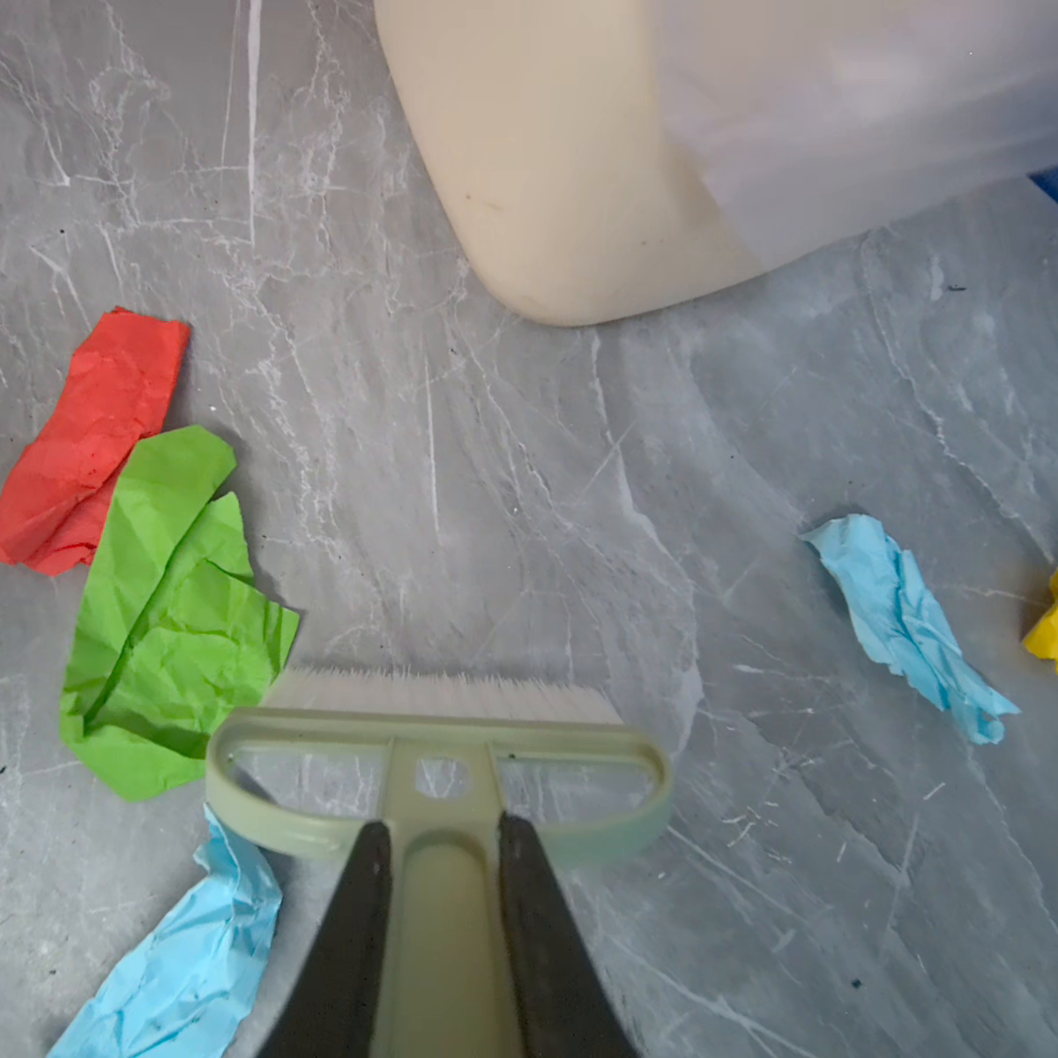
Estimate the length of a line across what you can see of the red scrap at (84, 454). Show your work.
True size ≈ 8.8 cm
Edges: (26, 565), (156, 319)
Apparent size = √((156 - 26)² + (565 - 319)²) = 278 px
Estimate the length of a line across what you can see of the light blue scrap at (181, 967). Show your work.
True size ≈ 3.5 cm
Edges: (142, 942), (250, 1012)
Apparent size = √((250 - 142)² + (1012 - 942)²) = 129 px
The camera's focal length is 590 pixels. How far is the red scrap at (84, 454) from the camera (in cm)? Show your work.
Distance = focal length × true size / apparent size = 590 × 8.8 / 278 = 18.7 cm
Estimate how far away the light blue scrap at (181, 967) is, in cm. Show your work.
Distance = focal length × true size / apparent size = 590 × 3.5 / 129 = 16.0 cm
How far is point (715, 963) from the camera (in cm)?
20.1
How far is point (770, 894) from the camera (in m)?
0.209
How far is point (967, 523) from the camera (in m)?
0.259
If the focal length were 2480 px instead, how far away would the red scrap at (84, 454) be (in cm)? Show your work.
Distance = focal length × true size / apparent size = 2480 × 8.8 / 278 = 78.5 cm
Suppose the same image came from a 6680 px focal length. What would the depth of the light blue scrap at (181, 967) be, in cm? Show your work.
Distance = focal length × true size / apparent size = 6680 × 3.5 / 129 = 181.2 cm
